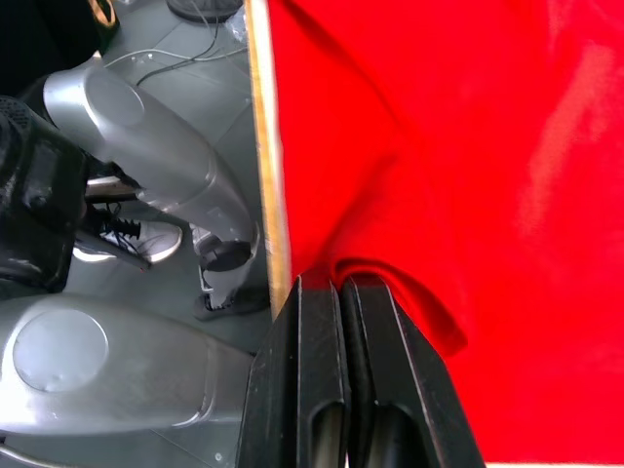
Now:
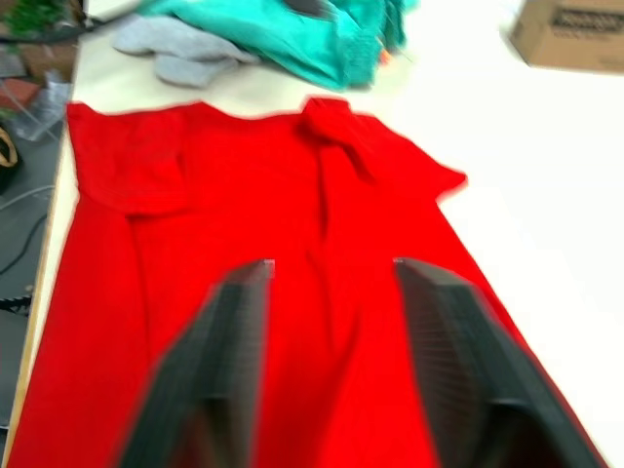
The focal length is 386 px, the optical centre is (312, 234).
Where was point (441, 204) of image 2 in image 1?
out of view
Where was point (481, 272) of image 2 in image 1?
out of view
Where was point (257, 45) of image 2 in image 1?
out of view
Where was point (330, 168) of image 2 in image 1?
out of view
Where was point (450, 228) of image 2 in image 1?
out of view
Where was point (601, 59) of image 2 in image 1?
out of view
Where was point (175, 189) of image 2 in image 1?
out of view
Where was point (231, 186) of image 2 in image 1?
out of view
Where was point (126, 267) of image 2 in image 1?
out of view
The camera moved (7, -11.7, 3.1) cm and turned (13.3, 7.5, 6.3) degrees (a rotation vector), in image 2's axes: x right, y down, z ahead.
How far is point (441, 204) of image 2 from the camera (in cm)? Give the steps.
Same point in image 1: out of view, so can't triangulate
Estimated depth ~ 29.4 cm
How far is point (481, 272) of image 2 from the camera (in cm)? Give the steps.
Same point in image 1: out of view, so can't triangulate
Estimated depth ~ 24.8 cm
